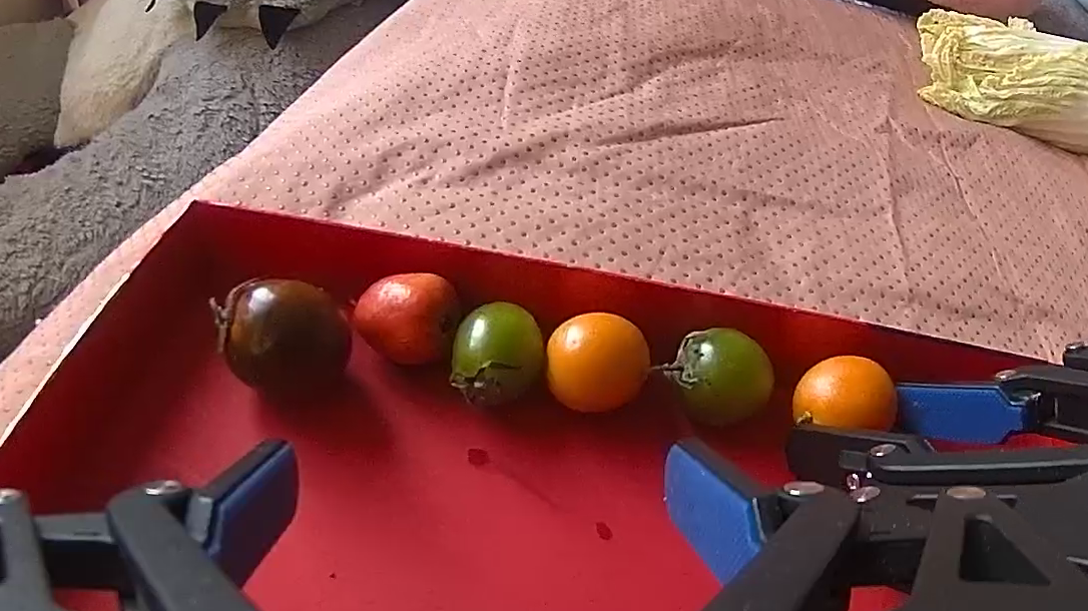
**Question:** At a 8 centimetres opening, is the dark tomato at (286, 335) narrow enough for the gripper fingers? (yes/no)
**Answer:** yes

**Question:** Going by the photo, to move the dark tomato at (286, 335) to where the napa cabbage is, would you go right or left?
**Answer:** right

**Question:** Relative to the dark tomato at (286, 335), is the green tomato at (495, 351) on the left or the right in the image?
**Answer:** right

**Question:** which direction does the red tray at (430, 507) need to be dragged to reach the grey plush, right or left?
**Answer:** left

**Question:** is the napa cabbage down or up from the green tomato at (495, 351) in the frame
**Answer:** up

